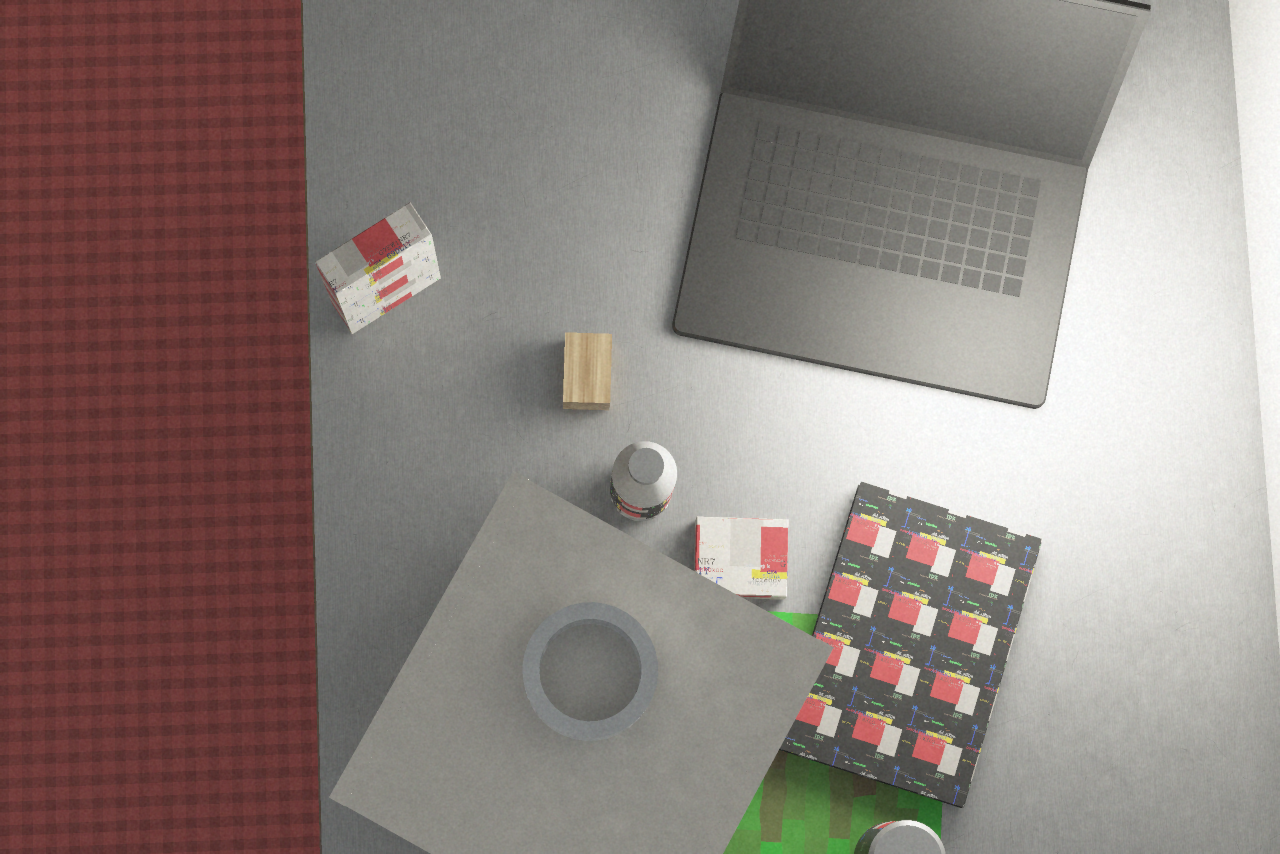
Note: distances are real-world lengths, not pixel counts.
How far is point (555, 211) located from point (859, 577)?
43.4 centimetres

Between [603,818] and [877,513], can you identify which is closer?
[603,818]

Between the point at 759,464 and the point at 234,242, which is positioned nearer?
the point at 759,464

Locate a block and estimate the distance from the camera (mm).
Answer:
(587,371), 2399 mm

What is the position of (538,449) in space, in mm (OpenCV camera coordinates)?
(-91, 20, 2426)

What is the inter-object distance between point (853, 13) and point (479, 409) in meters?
0.48

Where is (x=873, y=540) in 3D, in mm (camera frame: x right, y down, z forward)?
(208, 101, 2398)

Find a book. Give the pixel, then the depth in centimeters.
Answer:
[913, 643], 238.5 centimeters

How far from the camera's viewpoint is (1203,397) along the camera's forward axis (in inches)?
96.51

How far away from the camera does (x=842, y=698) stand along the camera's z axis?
2.38m

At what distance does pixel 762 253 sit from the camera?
244.8 cm

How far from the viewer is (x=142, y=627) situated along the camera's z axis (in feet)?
10.23

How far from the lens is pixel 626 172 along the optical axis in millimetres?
2469

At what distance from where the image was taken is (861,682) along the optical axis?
237.8cm

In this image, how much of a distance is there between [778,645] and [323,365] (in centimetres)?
59.0

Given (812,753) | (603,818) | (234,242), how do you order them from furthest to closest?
(234,242)
(812,753)
(603,818)

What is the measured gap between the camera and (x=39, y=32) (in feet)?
10.58

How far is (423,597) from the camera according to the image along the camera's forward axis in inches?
94.57

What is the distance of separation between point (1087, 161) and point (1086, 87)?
9.9cm
